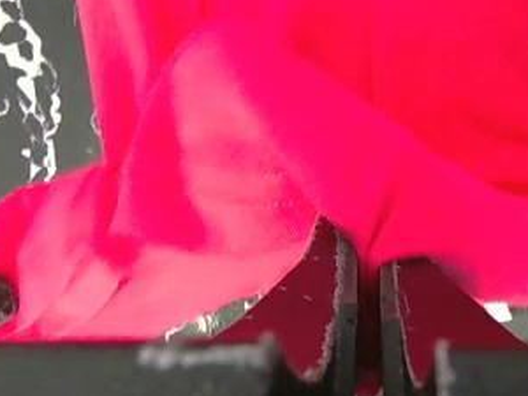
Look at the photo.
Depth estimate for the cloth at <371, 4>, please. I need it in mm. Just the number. 262
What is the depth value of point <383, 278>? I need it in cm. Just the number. 10
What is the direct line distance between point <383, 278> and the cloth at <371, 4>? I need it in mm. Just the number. 182
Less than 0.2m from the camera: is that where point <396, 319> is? yes
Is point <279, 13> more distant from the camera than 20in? no
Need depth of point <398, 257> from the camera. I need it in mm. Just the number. 115
